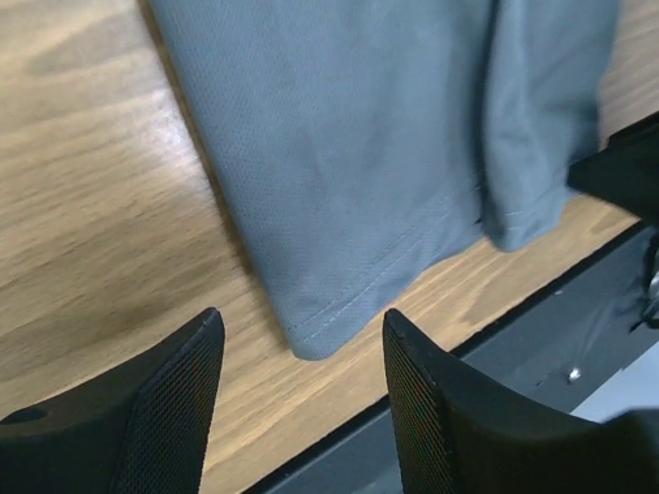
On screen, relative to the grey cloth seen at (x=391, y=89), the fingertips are lower.
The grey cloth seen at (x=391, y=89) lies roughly 9.1cm from the fingertips.
